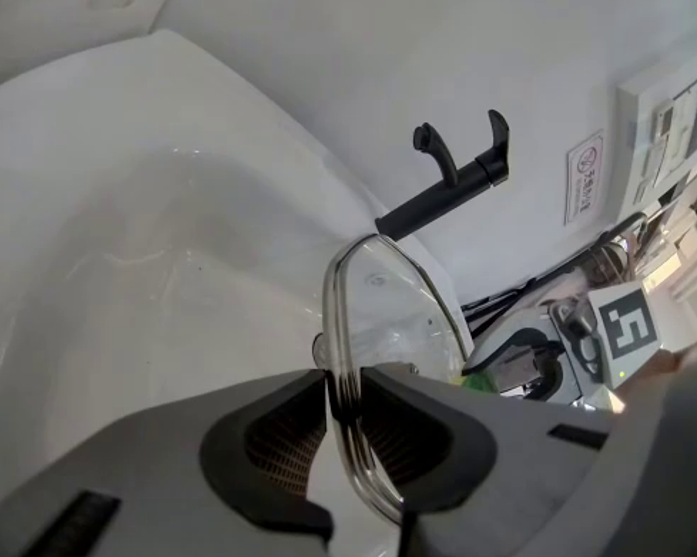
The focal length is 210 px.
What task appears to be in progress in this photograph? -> Washing a glass lid
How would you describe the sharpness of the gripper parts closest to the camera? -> The gripper parts closest to the camera appear somewhat blurred.
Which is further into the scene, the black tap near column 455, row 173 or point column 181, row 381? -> black tap near column 455, row 173
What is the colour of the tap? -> Black
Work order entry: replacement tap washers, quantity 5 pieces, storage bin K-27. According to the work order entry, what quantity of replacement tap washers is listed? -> The work order entry lists 5 pieces.
